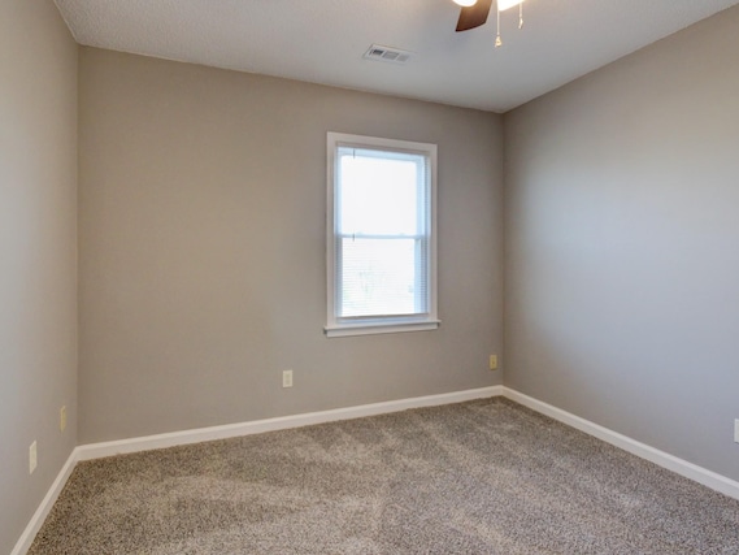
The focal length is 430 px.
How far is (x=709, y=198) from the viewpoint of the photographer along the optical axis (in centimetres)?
238

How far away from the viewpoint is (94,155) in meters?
2.66

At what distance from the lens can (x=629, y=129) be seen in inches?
110

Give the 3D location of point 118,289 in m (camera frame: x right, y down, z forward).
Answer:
(-1.58, 0.07, 2.72)

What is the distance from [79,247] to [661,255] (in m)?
3.52

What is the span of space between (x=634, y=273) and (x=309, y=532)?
243 centimetres

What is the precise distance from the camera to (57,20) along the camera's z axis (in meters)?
2.24

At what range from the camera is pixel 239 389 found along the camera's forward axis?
3030 mm

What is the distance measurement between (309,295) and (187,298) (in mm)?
842

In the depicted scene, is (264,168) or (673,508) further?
(264,168)

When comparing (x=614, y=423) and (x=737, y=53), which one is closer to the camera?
(x=737, y=53)

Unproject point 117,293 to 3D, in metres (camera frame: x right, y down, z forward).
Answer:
(-1.59, 0.10, 2.72)

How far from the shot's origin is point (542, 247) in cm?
352

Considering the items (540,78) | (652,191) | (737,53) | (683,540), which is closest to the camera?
(683,540)

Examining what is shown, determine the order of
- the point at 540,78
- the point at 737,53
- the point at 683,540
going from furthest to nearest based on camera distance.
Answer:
1. the point at 540,78
2. the point at 737,53
3. the point at 683,540

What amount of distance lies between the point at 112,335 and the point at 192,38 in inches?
73.9

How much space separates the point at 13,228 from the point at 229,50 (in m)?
1.65

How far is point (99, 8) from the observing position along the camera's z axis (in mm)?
2238

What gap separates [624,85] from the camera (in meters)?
2.82

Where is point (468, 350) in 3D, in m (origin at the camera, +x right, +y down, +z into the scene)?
(0.86, 0.64, 3.80)

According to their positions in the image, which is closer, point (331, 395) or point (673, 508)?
point (673, 508)

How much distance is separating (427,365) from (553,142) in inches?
80.4

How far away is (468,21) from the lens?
1.88 m
